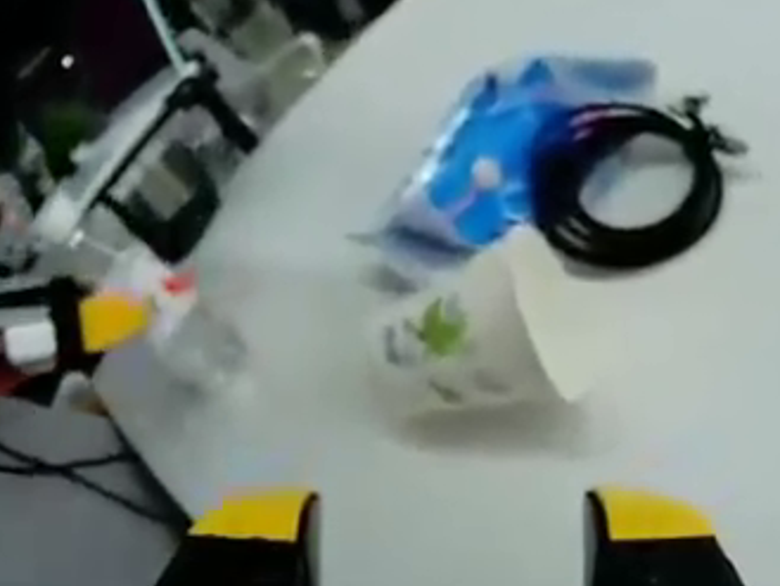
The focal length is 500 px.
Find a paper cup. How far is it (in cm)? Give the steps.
Position in the image: (494, 335)
Endpoints: (445, 278), (523, 405)
Span in the image = √((523 - 445)² + (405 - 278)²) = 149 px
Actual span ≈ 5.8 cm
Depth = focal length · actual span / span in the image = 500 · 5.8 / 149 = 19.5 cm
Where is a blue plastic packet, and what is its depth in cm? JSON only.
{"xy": [468, 193], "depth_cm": 28.6}
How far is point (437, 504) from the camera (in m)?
0.204
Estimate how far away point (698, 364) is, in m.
0.185
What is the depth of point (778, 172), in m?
0.217
